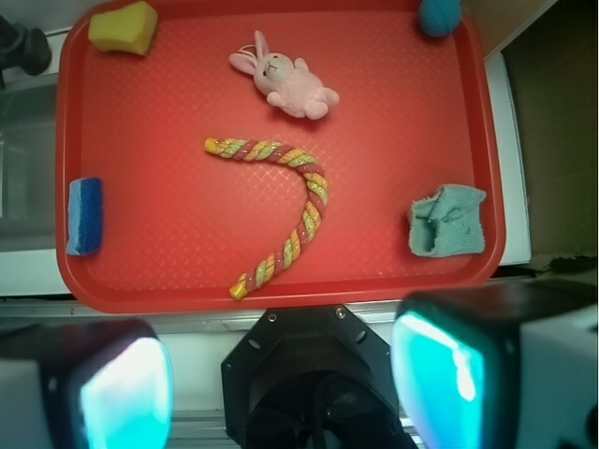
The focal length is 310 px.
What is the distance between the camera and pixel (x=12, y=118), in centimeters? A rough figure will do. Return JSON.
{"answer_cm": 33}

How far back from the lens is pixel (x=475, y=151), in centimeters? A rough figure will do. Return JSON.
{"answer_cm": 28}

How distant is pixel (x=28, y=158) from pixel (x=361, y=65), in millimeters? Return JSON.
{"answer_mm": 392}

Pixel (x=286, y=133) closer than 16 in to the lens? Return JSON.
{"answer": true}

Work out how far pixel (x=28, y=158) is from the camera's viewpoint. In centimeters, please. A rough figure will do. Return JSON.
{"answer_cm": 35}

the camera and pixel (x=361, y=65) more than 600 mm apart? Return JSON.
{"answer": false}

